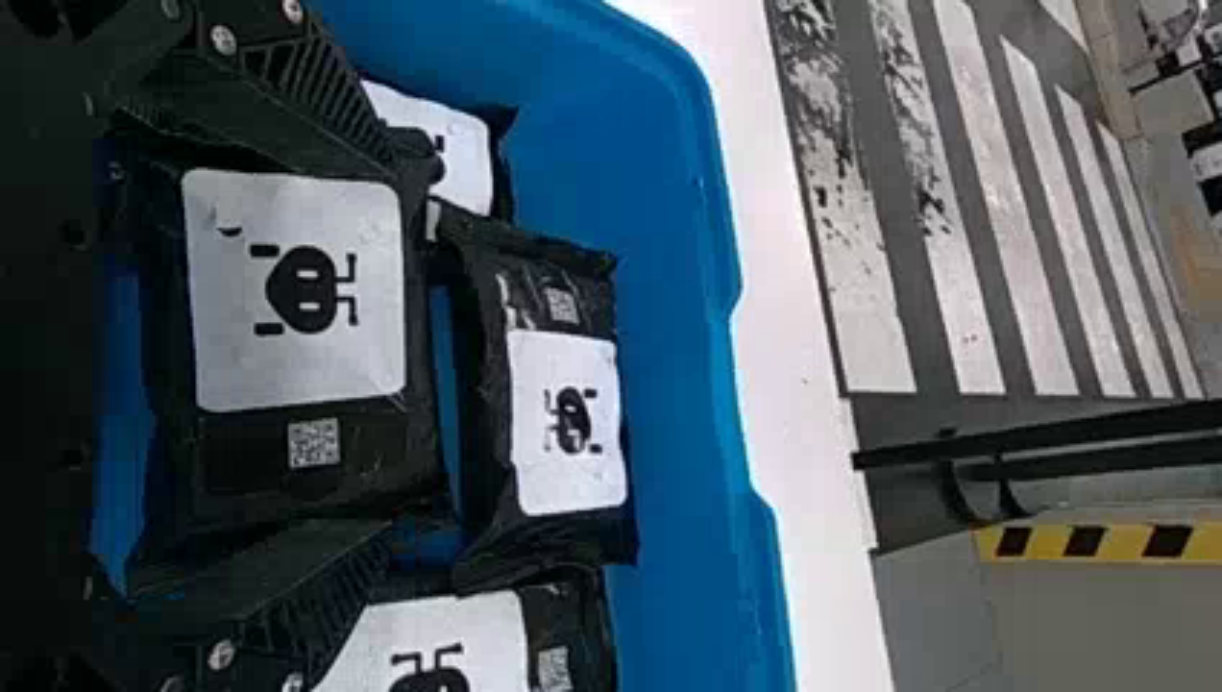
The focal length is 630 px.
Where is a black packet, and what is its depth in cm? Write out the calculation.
Location: (546, 482)
Opposite edges: (520, 231), (545, 568)
Apparent size = √((545 − 520)² + (568 − 231)²) = 338 px
Actual size ≈ 12.6 cm
Depth = focal length × actual size ÷ apparent size = 630 × 12.6 ÷ 338 = 23.5 cm
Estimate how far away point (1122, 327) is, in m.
3.825
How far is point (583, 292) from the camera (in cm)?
26.3
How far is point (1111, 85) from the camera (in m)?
5.271
